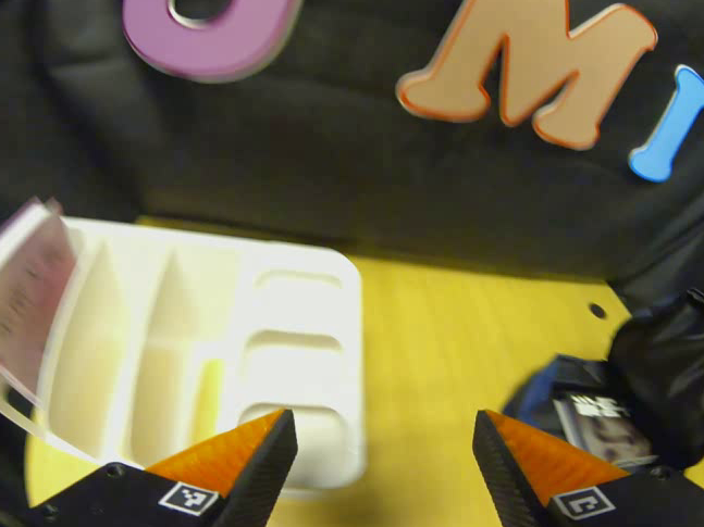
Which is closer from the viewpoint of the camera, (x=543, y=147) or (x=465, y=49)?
(x=465, y=49)

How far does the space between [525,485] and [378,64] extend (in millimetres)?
379

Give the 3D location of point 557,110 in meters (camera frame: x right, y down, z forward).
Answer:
(0.251, -0.223, 0.343)

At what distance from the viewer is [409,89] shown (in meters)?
0.324

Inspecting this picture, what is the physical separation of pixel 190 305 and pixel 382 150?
1.014 feet

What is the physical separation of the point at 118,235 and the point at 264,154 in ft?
0.673

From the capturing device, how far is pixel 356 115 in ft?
1.175

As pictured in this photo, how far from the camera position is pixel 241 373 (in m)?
0.259

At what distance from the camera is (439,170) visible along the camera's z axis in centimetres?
42.7

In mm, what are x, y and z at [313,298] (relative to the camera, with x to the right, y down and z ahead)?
(-36, 37, 324)

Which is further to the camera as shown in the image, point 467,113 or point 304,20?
point 467,113

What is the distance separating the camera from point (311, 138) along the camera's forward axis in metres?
0.384

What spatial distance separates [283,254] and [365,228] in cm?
21.7

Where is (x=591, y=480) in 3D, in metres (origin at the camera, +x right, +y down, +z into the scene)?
(0.067, 0.072, 0.063)

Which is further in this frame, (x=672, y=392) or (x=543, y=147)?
(x=543, y=147)

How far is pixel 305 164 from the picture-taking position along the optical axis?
419mm

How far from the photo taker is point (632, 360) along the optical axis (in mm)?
331

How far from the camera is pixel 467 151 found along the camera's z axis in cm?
40.2

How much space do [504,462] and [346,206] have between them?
43.6 cm

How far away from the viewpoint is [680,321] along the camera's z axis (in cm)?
27.7

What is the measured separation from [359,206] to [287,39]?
27.8 centimetres
